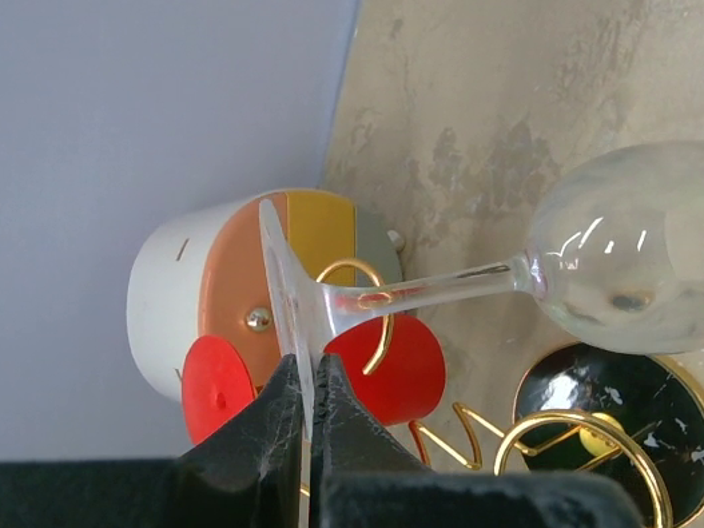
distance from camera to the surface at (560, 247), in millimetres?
156

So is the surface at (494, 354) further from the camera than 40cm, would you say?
yes

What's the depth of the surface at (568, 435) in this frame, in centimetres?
42.4

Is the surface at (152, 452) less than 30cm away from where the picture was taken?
no

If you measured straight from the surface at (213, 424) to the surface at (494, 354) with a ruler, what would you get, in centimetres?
30.6

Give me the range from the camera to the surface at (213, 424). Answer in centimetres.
29.0

